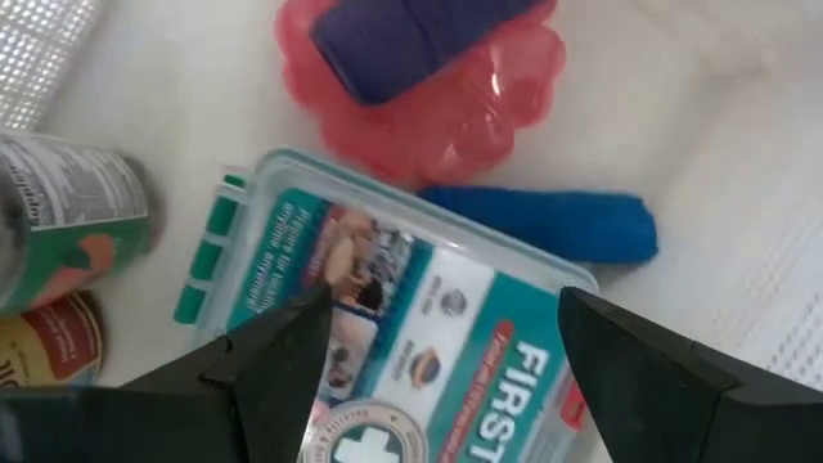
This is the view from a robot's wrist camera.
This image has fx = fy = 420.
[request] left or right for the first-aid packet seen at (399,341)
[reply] Left
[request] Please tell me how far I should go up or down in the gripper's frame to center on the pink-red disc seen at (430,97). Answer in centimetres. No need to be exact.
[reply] Up 5 cm
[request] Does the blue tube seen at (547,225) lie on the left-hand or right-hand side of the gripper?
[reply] Right
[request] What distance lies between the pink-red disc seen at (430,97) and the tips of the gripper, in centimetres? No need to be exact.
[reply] 10 cm
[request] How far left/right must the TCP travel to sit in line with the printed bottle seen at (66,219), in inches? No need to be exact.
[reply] Left 5 in
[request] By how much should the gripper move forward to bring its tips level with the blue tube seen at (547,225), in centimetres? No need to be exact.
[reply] 8 cm
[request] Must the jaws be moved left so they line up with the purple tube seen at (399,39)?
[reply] Yes
